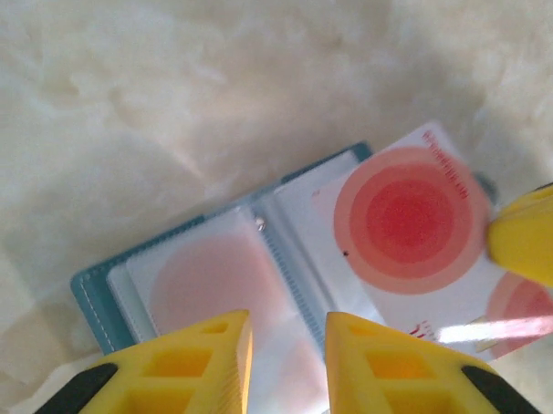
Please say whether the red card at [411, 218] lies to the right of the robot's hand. yep
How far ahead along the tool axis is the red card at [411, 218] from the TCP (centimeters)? 4.4
